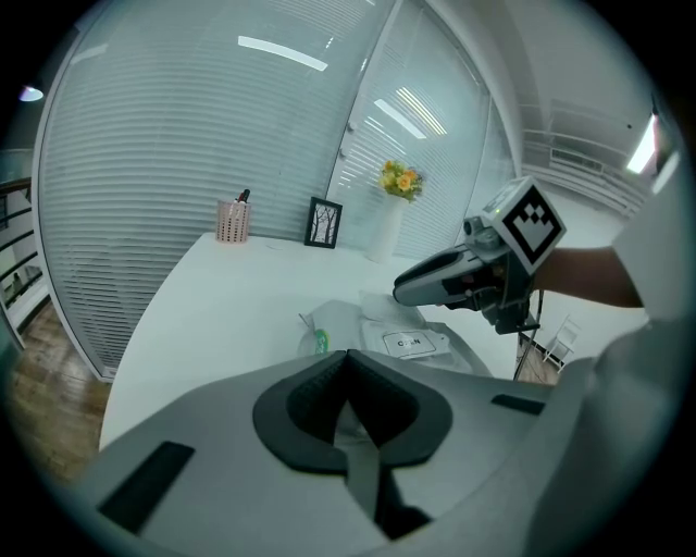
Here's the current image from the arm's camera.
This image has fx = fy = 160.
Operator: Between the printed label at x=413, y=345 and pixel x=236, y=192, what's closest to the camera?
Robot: The printed label at x=413, y=345.
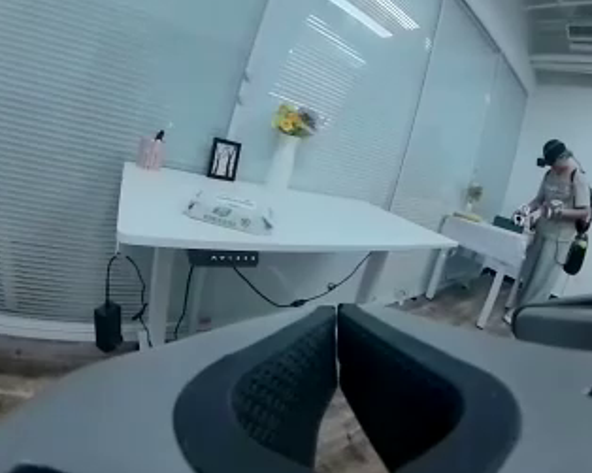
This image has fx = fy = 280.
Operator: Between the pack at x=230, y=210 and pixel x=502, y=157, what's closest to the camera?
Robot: The pack at x=230, y=210.
